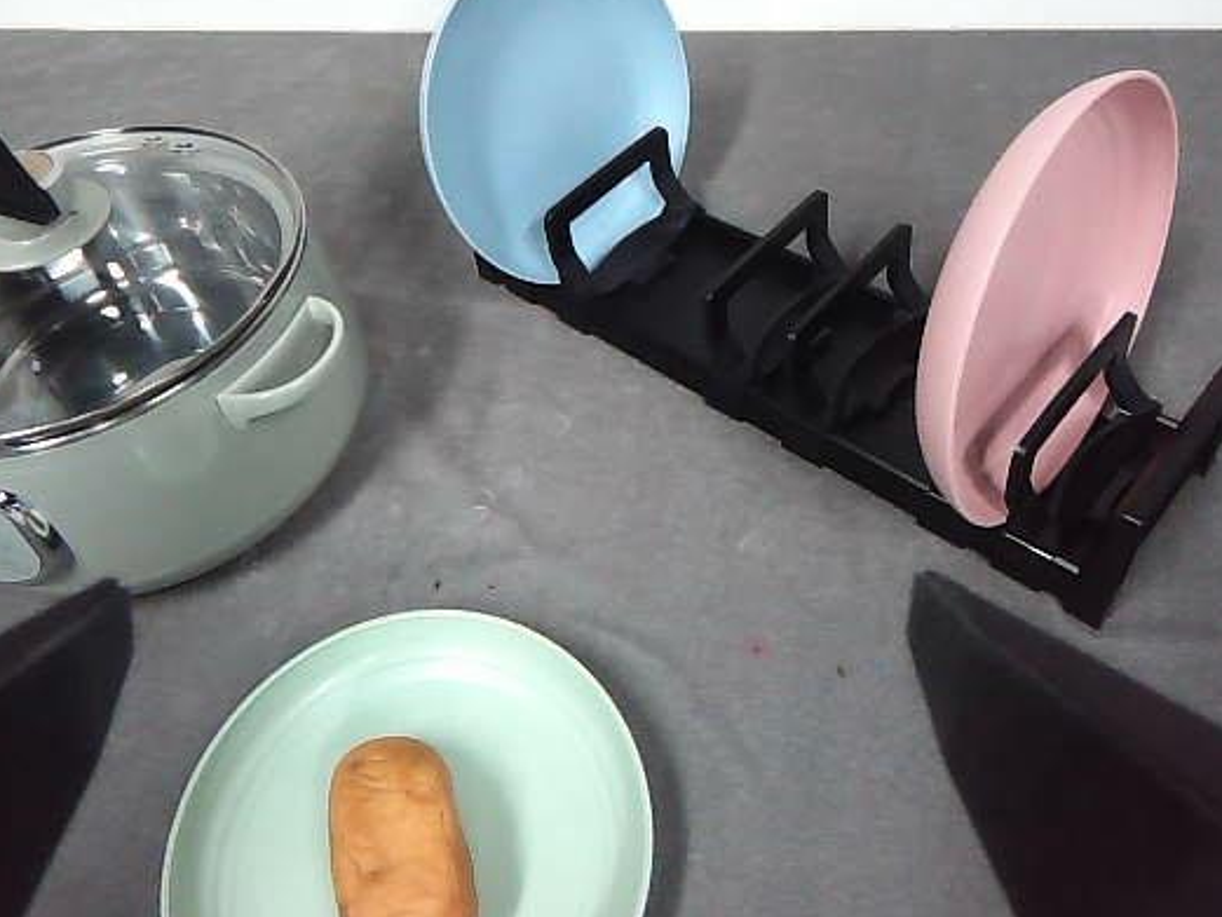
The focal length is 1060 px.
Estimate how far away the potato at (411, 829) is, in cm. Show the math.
Actual size ≈ 5.1 cm
Opposite edges: (329, 829), (460, 829)
Apparent size = 460 − 329 = 131 px
Distance from the camera = focal length × actual size / apparent size = 1060 × 5.1 / 131 = 41.3 cm
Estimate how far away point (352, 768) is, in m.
0.430
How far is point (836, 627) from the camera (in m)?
0.492
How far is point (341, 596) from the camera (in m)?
0.543
